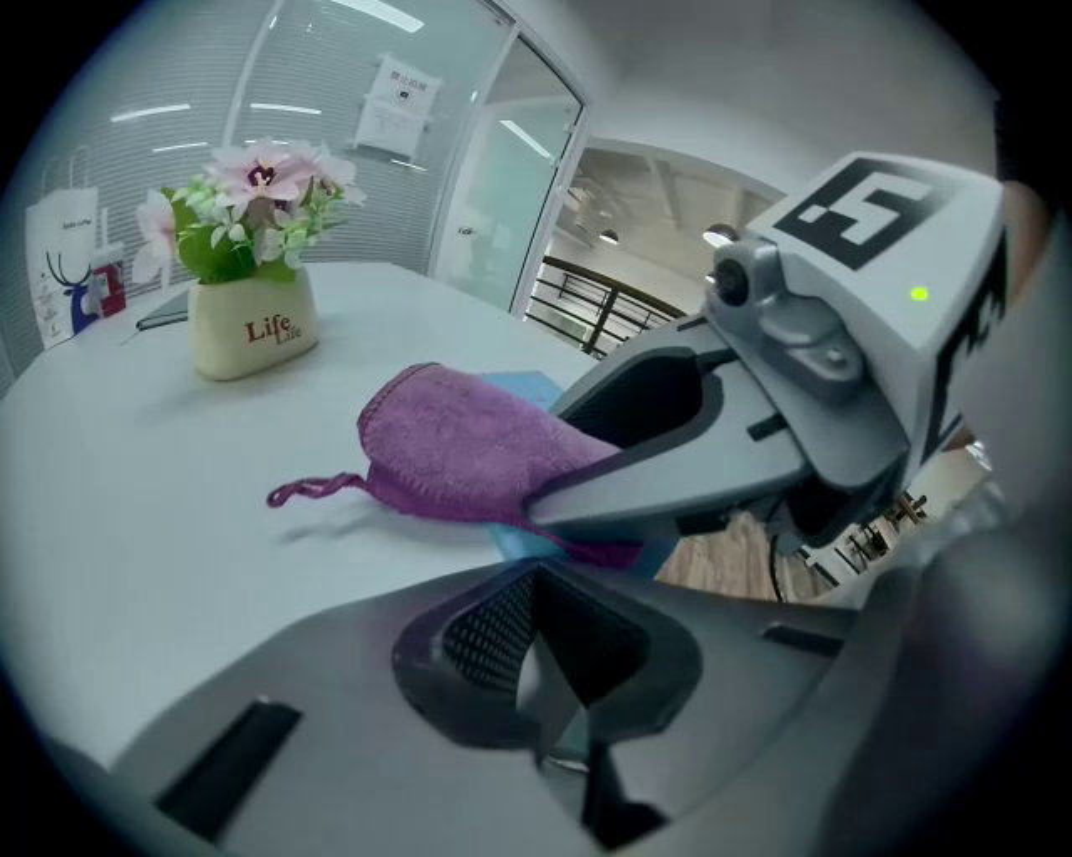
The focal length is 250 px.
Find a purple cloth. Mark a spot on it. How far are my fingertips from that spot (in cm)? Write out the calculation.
Where the fingertips would meet: at (550, 546), depth ~ 11.0 cm
Purple cloth: at (456, 447), depth ~ 9.5 cm
Forward = object depth - fingertip depth = 9.5 - 11.0 = -1.5 cm
Right of the fingertips ~ -3.7 cm
Down from the fingertips ~ -4.7 cm
Total distance = sqrt(forward**2 + right**2 + down**2) = sqrt((-1.5)**2 + (-3.7)**2 + (-4.7)**2) = 6.2 cm
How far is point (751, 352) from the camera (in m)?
0.07
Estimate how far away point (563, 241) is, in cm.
345.8
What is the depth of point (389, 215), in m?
0.99
